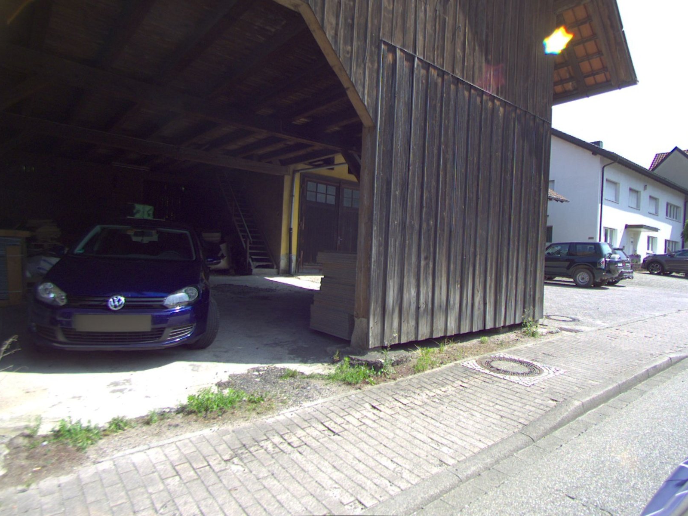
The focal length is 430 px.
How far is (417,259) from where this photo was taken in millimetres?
5445

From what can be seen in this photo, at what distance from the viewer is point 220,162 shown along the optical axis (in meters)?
13.1

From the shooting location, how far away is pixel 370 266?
4992 millimetres

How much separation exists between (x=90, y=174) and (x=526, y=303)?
15377 millimetres

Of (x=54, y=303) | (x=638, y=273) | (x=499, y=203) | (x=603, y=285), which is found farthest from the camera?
(x=638, y=273)

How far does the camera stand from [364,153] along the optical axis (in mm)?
5107

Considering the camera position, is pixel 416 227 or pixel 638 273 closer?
pixel 416 227

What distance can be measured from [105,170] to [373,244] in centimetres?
1439

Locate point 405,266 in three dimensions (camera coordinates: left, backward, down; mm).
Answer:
(-771, -5290, 98)

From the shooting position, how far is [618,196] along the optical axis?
27100 millimetres

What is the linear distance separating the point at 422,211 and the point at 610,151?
2417 cm

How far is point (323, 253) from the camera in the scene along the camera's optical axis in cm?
600

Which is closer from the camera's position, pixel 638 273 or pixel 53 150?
pixel 53 150

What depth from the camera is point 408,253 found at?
529 centimetres

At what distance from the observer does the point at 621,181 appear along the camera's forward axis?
2702 centimetres

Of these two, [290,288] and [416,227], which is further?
[290,288]

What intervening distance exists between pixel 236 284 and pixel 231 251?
15.1ft

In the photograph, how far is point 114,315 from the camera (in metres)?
4.10

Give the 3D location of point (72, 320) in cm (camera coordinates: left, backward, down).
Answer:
(250, -398, 56)

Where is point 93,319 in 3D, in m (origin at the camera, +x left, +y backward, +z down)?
(2.36, -4.08, 0.55)

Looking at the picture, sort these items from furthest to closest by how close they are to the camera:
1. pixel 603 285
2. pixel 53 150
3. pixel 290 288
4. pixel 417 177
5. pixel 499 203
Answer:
pixel 603 285
pixel 53 150
pixel 290 288
pixel 499 203
pixel 417 177

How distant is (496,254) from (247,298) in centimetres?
502

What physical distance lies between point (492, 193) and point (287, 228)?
9.18 metres
